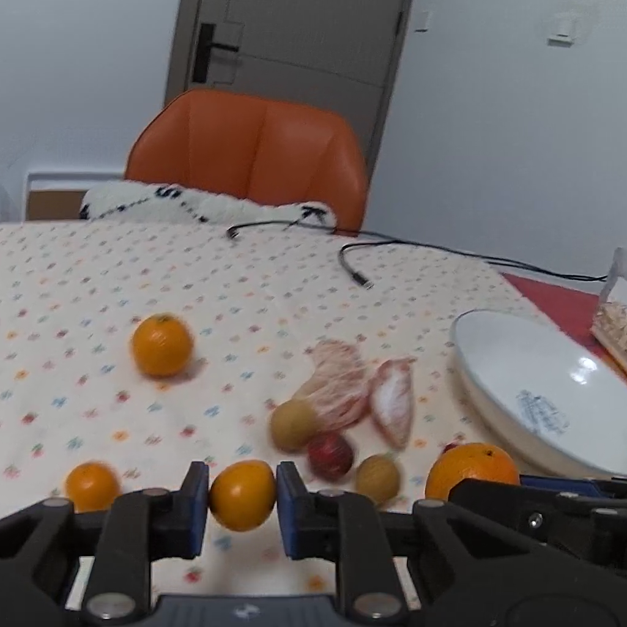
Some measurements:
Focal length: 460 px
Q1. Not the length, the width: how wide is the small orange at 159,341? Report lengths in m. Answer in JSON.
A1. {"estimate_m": 0.037}

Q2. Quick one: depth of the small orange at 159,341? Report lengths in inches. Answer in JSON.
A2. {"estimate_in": 10.5}

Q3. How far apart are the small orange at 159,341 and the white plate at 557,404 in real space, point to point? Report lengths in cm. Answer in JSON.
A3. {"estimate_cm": 32.6}

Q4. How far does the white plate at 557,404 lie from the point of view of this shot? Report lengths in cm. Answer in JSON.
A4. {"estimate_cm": 32.2}

